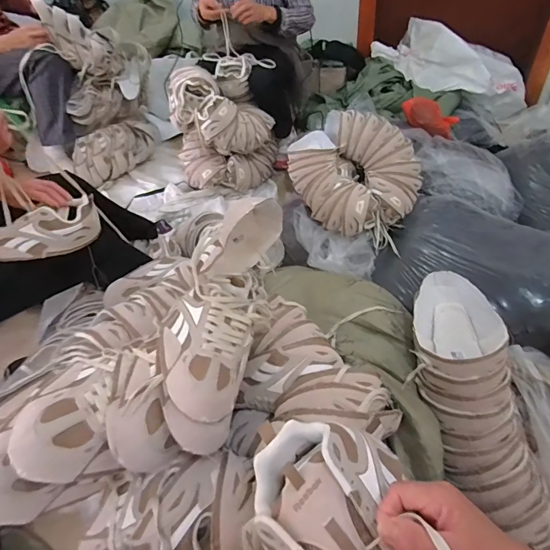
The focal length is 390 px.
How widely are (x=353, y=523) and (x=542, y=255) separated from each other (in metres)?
0.835

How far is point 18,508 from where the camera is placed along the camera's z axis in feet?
1.673

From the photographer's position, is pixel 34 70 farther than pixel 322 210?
Yes

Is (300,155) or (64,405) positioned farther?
(300,155)

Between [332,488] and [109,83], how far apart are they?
1.604 meters

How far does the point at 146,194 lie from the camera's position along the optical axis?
1466 millimetres

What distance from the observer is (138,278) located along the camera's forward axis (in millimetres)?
964

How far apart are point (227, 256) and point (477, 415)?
1.666 ft

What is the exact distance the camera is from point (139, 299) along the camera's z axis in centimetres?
75.4

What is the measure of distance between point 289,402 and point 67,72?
1.440 meters

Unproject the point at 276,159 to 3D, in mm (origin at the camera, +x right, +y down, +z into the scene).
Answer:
(11, -474, 1552)

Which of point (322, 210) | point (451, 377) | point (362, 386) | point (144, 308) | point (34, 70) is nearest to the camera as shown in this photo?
point (362, 386)

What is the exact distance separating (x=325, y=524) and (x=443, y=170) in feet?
3.615

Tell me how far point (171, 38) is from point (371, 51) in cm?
94.8

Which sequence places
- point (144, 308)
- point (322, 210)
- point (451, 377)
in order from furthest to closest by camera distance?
point (322, 210) → point (144, 308) → point (451, 377)

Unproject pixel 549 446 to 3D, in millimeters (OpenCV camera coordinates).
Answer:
(531, 328, 759)

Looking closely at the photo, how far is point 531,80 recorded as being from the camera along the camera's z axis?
5.316 feet

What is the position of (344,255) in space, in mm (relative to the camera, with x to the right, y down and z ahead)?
(198, -60, 1098)

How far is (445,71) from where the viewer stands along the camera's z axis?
64.14 inches

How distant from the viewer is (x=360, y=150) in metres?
1.155

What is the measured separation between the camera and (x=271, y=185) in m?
1.469

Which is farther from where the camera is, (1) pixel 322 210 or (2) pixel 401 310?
(1) pixel 322 210

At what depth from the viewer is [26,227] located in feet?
2.747
